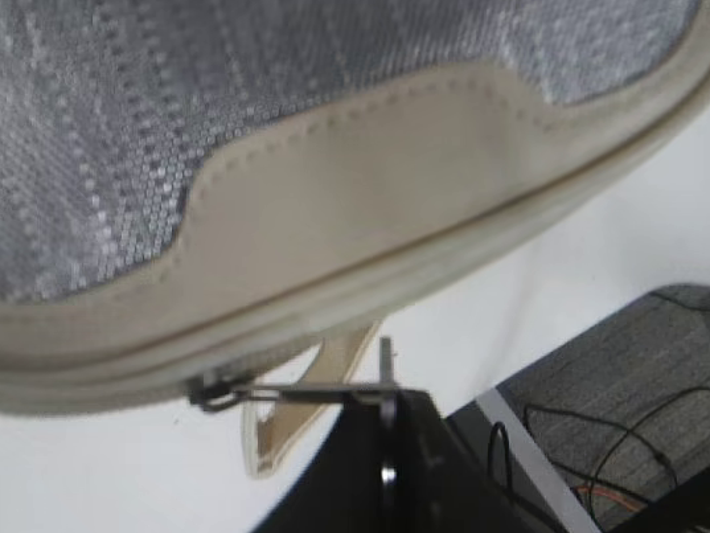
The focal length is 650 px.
straight-line distance the zipper at (385,277) to the surface at (154,237) = 3.9 centimeters
straight-line distance the surface at (173,410) to the surface at (192,222) = 16.0 centimeters
straight-line distance the surface at (368,119) to the surface at (466,187) = 2.0 centimeters
straight-line distance the surface at (630,13) to the surface at (180,304) = 9.4 centimeters
the surface at (173,410)-the surface at (630,13) closer to camera = the surface at (630,13)
the zipper at (385,277) distance from lens = 11.1 centimeters
